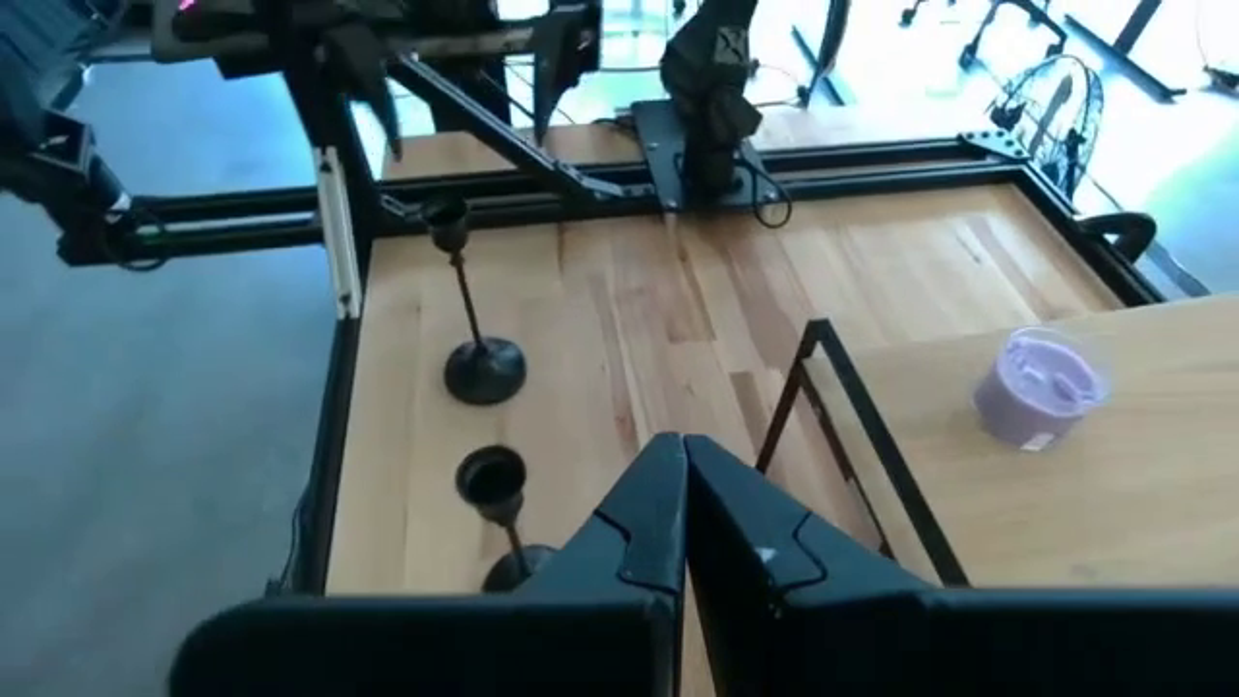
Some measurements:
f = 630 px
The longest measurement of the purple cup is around 6.6 cm.
